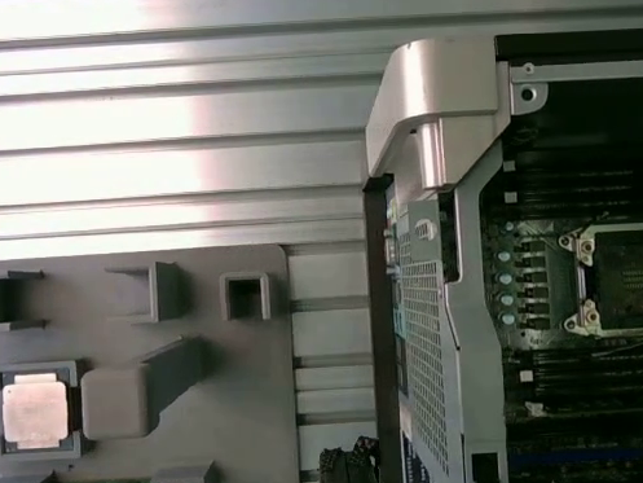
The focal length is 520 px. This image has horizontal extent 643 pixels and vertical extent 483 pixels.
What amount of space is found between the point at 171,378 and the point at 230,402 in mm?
80

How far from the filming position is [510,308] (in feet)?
1.11

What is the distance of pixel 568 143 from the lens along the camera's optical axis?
341 millimetres

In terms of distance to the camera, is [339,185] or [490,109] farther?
[339,185]

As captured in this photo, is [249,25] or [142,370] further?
[249,25]

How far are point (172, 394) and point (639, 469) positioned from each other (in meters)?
0.28

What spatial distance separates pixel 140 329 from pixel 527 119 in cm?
27.5

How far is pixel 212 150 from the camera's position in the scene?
36.7 cm

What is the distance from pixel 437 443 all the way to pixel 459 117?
14.4 centimetres

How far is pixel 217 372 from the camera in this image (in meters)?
0.35

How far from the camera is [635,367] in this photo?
337 mm

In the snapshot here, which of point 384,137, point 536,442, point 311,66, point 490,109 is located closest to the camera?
point 490,109

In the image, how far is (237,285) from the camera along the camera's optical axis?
333 mm

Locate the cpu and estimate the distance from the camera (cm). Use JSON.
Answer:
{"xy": [34, 411], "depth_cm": 33.0}

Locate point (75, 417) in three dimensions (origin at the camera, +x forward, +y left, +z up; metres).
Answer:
(0.340, 0.168, -0.120)

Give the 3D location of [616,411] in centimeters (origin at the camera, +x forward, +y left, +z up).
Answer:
(30.4, -17.8, -10.2)

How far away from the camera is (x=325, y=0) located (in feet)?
1.23

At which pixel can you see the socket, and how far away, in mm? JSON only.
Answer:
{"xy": [642, 275], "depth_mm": 343}

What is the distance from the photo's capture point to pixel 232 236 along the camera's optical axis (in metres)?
0.36
